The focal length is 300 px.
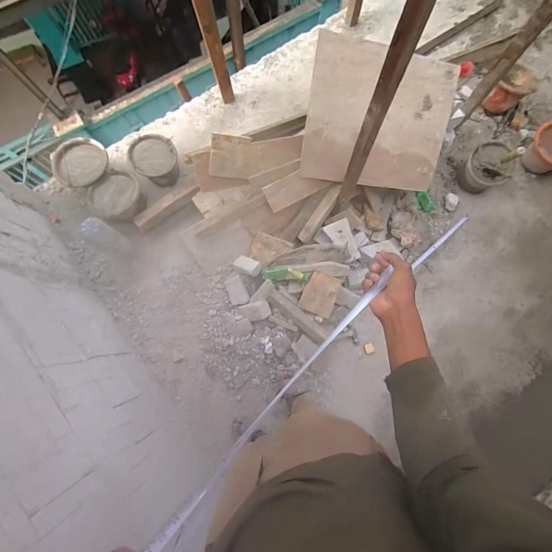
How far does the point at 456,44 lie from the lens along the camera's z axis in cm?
180.3

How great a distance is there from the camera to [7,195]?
1322mm

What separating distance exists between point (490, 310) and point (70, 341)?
6.063 ft

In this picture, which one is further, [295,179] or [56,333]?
[295,179]

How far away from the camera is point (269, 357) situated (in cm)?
136.8

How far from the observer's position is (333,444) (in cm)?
56.4

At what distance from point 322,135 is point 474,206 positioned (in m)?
0.992

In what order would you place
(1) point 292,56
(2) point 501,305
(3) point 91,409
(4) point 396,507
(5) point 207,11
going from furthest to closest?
1. (1) point 292,56
2. (2) point 501,305
3. (5) point 207,11
4. (3) point 91,409
5. (4) point 396,507

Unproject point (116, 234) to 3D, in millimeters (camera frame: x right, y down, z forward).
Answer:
(-799, -211, 1501)

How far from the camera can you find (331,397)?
1405 millimetres

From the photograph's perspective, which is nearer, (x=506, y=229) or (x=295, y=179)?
(x=295, y=179)

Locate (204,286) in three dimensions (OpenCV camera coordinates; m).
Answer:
(-0.355, 0.052, 1.490)

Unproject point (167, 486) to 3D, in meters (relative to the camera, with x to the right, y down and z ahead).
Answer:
(-0.334, 0.650, 0.924)

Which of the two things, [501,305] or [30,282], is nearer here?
[30,282]

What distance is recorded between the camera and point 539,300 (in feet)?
4.988

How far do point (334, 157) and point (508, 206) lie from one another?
3.550ft

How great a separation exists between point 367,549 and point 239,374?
116.6cm

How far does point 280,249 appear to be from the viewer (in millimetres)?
1421

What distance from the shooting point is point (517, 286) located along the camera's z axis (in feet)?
4.986

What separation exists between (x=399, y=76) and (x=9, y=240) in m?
1.407

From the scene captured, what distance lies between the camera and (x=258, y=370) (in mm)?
1365

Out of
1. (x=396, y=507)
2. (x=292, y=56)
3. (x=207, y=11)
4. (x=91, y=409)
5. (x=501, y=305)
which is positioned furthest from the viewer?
(x=292, y=56)

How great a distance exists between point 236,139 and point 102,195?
730mm
